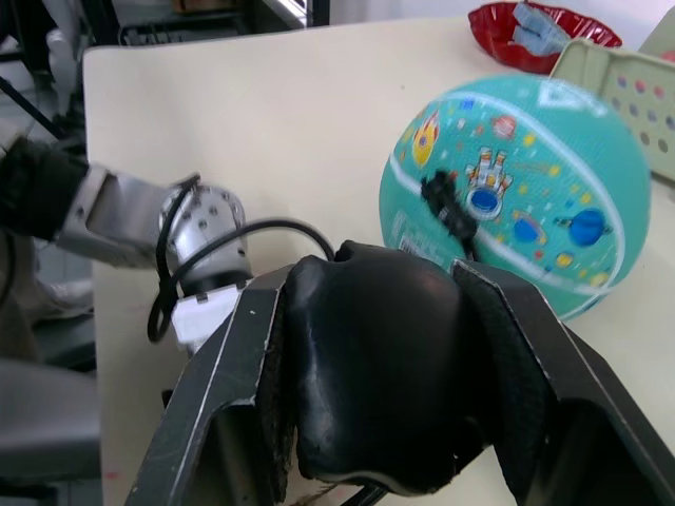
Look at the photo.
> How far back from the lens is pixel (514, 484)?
approx. 6.7 centimeters
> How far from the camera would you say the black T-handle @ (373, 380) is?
approx. 6.5 centimeters
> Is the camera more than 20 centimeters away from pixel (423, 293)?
no
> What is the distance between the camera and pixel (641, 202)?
approx. 22.5 centimeters
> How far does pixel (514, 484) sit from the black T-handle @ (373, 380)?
approx. 2.9 centimeters
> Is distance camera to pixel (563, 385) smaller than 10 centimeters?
yes
